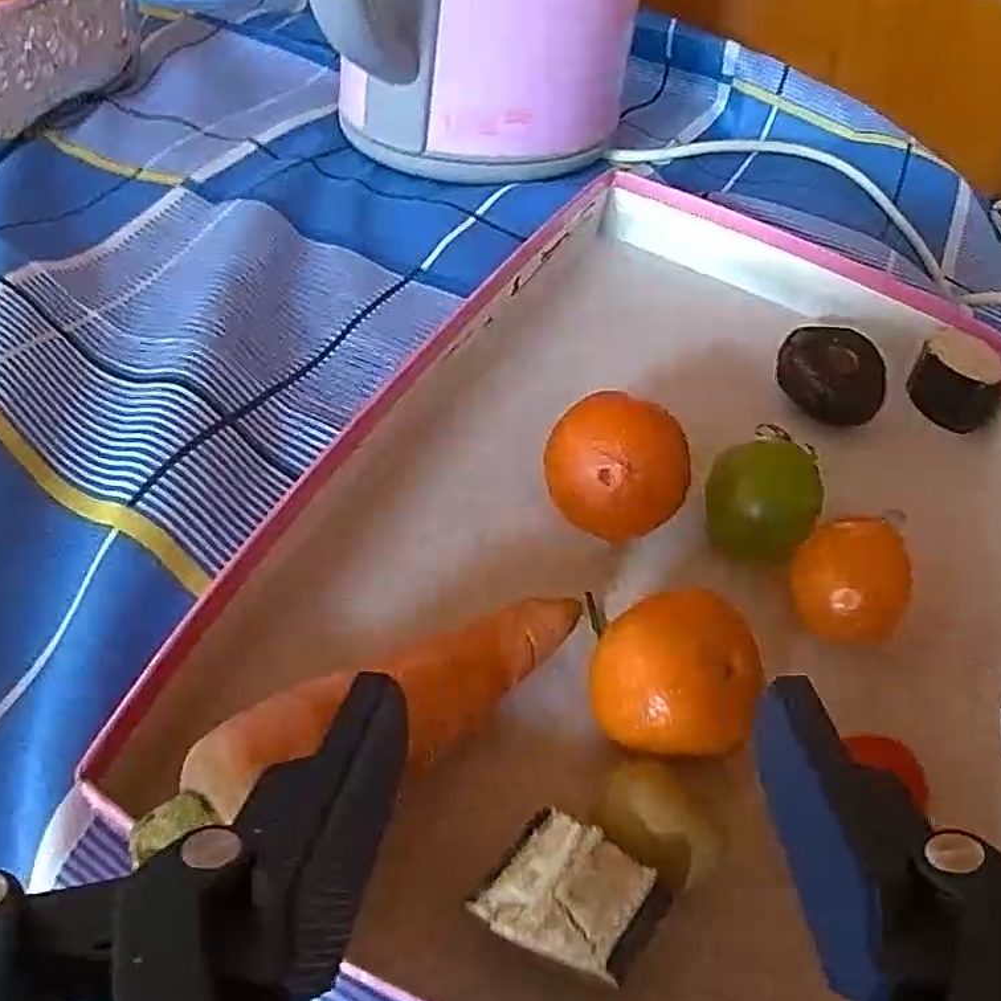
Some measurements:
From the viewpoint of someone standing in front of the camera but facing away from the lens, on which side, right or left, does the cut block at pixel (x=573, y=893) sit relative to the green fruit at pixel (x=762, y=498)?
Answer: left
Is the strip of image to the left of the yellowish fruit at pixel (x=660, y=820) narrower than the strip to its right?
Answer: no
Treating the picture as a map oriented with north at the top, which is further south: the green fruit at pixel (x=762, y=498) or the yellowish fruit at pixel (x=660, y=820)?
Answer: the yellowish fruit
Cropping slivers off the image's upper edge, which object is lost sooner, the green fruit at pixel (x=762, y=498) or the cut block at pixel (x=573, y=893)?
Answer: the green fruit
A graduated filter darkens the photo progressively toward its bottom edge. Which of the orange at pixel (x=673, y=674) or the cut block at pixel (x=573, y=893) gets darkened more?
Answer: the cut block
If a hook dragged the orange at pixel (x=673, y=674) horizontally until it lined up with the picture's centre, would it move right or left?
Answer: left
